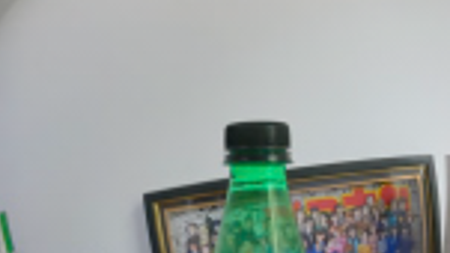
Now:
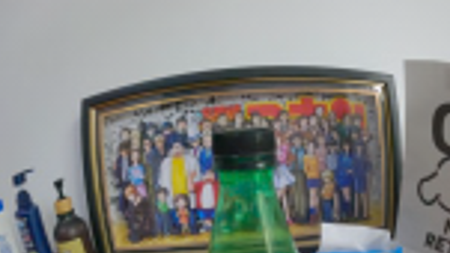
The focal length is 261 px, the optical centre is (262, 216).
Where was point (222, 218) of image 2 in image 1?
moved
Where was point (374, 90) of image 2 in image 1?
[416, 173]
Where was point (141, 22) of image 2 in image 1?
[190, 109]
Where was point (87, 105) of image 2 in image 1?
[150, 200]
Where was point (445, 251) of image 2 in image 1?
out of view
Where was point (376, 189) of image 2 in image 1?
out of view
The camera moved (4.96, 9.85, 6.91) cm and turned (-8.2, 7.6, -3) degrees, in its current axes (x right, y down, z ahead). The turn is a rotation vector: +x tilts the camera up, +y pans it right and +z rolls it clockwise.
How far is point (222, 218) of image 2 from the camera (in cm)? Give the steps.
In image 1: it moved, so can't triangulate
Estimated depth ≈ 13.1 cm
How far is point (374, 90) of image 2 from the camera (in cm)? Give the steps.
In image 1: (416, 173)
Lens distortion: too large to triangulate
Estimated depth ≈ 43.0 cm
